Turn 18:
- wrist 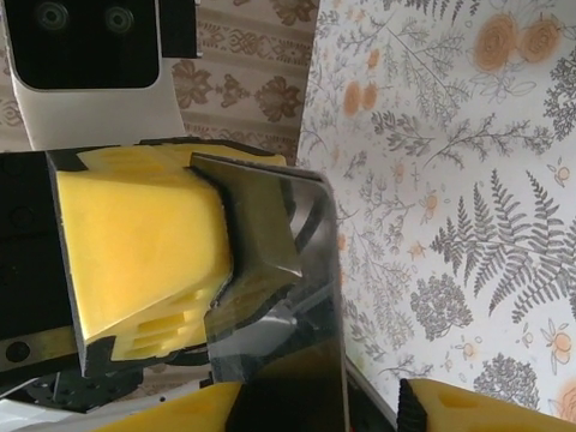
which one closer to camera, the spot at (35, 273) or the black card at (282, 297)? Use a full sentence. For the spot at (35, 273) versus the black card at (282, 297), closer to the camera is the black card at (282, 297).
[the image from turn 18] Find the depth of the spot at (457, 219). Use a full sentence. The spot at (457, 219) sits 35 cm from the camera.
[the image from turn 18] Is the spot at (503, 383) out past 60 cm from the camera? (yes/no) No
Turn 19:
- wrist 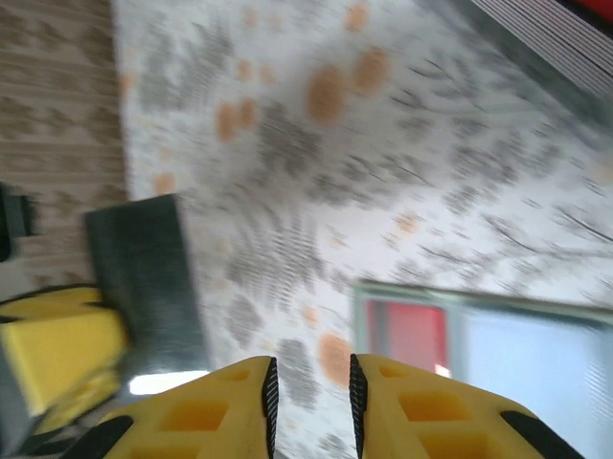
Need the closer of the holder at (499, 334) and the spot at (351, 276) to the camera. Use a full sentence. Comparing the holder at (499, 334) and the spot at (351, 276), the smaller distance from the camera belongs to the holder at (499, 334).
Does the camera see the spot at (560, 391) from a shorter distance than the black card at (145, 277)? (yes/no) No
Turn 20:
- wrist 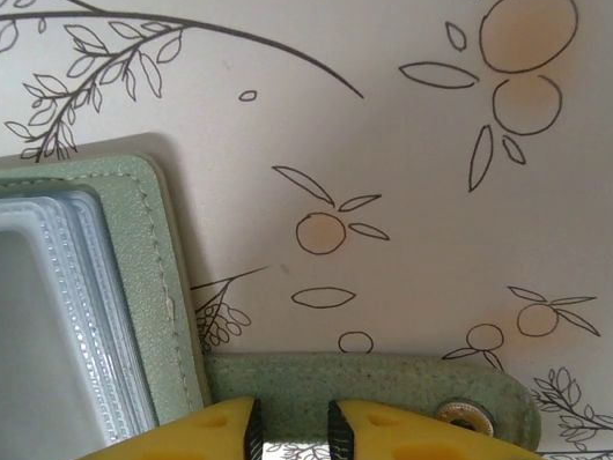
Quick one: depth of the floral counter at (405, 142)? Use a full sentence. The distance from the camera to the floral counter at (405, 142) is 7 cm.
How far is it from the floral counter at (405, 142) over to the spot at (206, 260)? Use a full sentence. Taking depth into account, the floral counter at (405, 142) and the spot at (206, 260) are 4 cm apart.
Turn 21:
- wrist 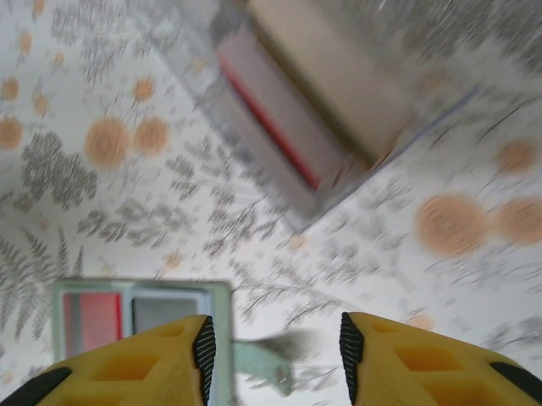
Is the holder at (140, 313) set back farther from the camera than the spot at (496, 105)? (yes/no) Yes
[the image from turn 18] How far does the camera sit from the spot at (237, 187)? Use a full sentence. The distance from the camera to the spot at (237, 187) comes out to 8 cm.
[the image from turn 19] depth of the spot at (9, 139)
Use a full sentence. As far as I can tell, the spot at (9, 139) is 59 cm from the camera.
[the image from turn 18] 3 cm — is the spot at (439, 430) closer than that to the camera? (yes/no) No
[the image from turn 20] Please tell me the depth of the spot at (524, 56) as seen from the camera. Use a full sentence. The spot at (524, 56) has a depth from the camera of 7 cm.
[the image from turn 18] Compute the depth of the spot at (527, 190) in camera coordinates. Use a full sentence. The spot at (527, 190) sits 29 cm from the camera.
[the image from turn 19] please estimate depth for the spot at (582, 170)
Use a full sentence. The z-distance from the camera to the spot at (582, 170) is 15 cm.
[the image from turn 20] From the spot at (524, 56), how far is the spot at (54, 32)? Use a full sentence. The vector from the spot at (524, 56) to the spot at (54, 32) has a length of 7 cm.
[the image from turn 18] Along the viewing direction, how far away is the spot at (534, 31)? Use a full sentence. The z-distance from the camera to the spot at (534, 31) is 29 cm.
